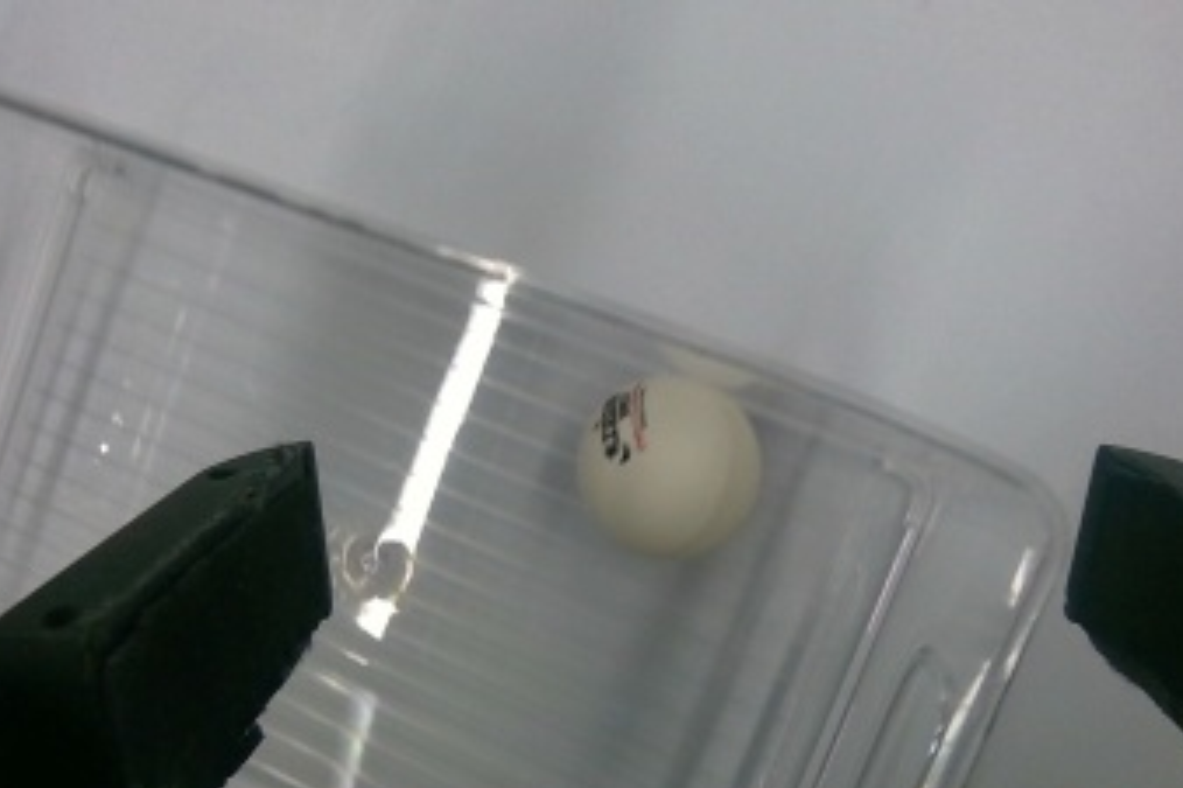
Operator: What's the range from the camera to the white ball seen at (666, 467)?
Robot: 15.4 cm
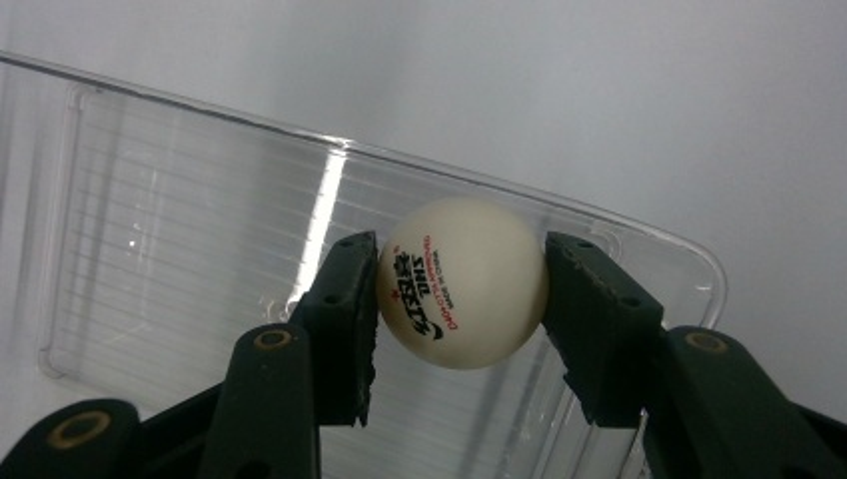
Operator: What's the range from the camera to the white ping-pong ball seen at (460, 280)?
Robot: 7.8 cm
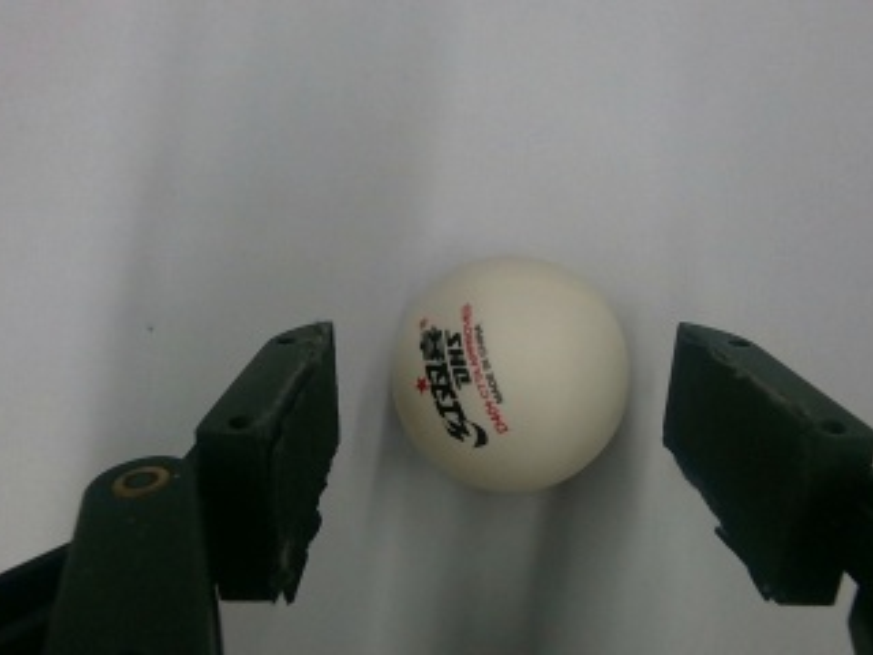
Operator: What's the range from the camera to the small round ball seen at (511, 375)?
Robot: 8.0 cm
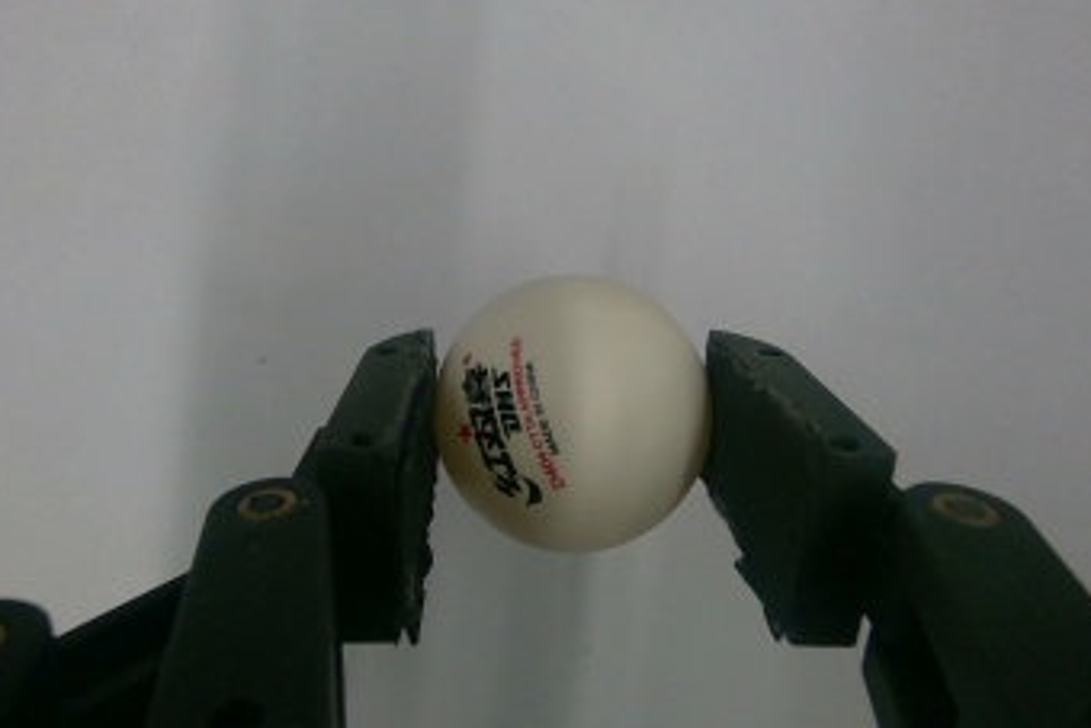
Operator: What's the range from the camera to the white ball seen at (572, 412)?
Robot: 7.9 cm
